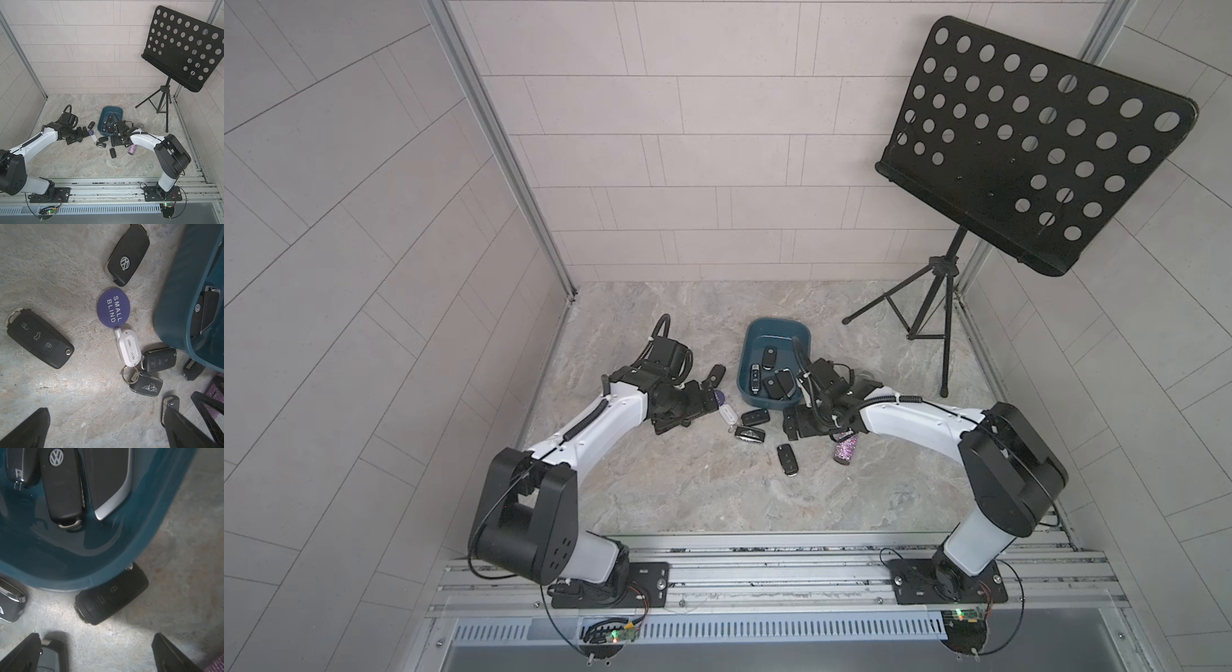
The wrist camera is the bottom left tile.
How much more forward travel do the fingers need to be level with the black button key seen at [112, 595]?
22 mm

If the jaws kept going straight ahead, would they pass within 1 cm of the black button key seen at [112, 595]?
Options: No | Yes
No

